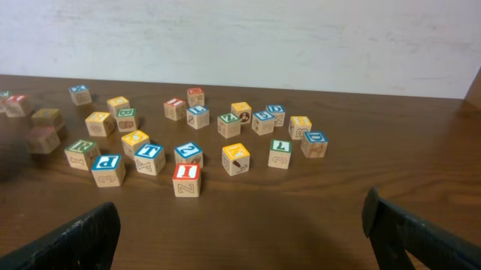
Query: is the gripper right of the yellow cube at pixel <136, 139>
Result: Yep
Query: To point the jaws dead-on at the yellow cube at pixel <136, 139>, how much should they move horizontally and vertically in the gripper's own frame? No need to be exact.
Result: Shift 6 inches left and 3 inches down.
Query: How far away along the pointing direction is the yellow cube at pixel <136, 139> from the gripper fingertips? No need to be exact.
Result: Close to 10 inches.
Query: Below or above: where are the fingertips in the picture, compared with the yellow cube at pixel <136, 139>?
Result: In the picture, the fingertips are below the yellow cube at pixel <136, 139>.
